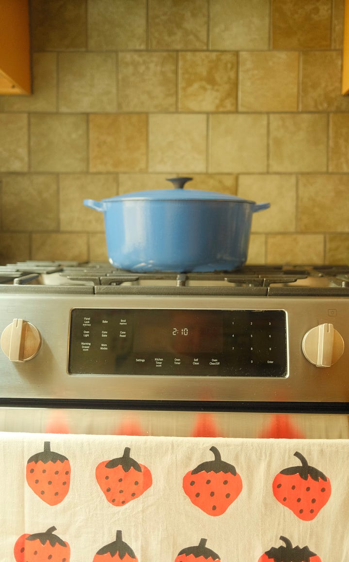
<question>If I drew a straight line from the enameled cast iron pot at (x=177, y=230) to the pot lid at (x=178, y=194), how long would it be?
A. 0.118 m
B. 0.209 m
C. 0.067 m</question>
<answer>C</answer>
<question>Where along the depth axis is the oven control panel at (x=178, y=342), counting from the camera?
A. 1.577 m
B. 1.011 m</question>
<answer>B</answer>
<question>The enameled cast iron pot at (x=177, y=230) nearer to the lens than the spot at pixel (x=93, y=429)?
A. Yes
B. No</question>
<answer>B</answer>
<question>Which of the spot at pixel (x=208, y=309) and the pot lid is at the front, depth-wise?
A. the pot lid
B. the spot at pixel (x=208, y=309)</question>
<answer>B</answer>
